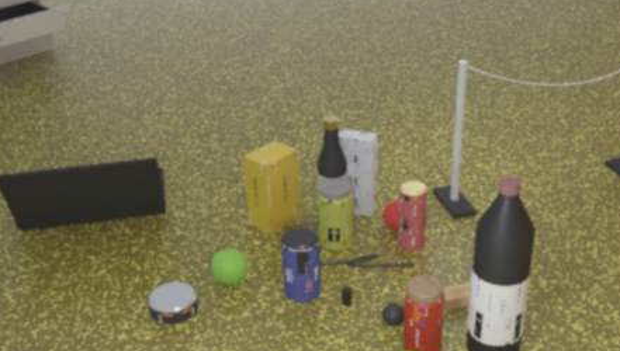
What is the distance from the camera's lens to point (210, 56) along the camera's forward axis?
2586 millimetres

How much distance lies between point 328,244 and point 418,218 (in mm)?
185

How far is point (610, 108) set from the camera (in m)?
2.131

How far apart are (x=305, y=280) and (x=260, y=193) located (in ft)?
0.882

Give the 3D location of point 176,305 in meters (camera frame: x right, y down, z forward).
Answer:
(-0.229, 0.224, 1.377)

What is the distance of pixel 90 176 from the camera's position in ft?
5.147

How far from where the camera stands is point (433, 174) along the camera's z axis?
1.836 m

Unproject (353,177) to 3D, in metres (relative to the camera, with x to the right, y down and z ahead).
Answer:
(0.090, 0.005, 1.654)

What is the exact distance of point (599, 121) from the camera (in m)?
2.063

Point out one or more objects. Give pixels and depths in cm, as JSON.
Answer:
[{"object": "laptop", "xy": [83, 194], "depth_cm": 161.3}, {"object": "can", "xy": [301, 264], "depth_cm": 138.4}, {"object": "jar", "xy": [423, 316], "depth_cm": 123.2}]

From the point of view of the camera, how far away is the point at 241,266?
1457 millimetres

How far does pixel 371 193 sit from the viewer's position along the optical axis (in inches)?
65.22

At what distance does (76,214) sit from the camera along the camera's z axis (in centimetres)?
166.4

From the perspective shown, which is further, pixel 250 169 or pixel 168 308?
pixel 250 169

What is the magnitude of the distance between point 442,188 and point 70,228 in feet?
2.603

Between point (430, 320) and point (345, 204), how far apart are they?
35.5 cm
